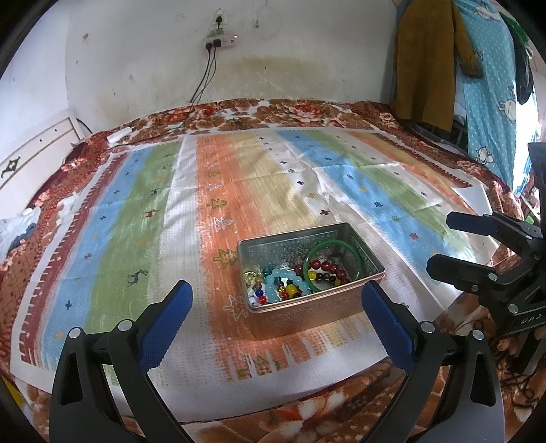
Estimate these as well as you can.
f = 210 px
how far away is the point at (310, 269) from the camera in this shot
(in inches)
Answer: 10.7 inches
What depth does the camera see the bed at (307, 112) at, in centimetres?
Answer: 97.6 centimetres
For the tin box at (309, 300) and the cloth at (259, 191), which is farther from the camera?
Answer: The cloth
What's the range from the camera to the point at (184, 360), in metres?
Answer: 0.168 metres
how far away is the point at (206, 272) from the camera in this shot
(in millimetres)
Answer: 265 millimetres
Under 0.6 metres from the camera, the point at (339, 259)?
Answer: Yep
